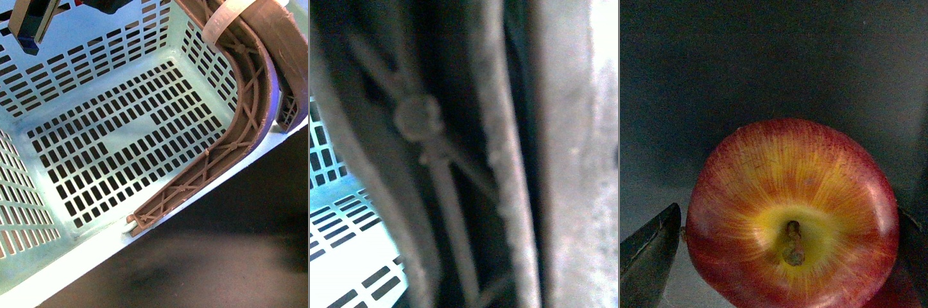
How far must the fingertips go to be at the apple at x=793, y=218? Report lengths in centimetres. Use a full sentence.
The apple at x=793, y=218 lies roughly 1.9 cm from the fingertips.
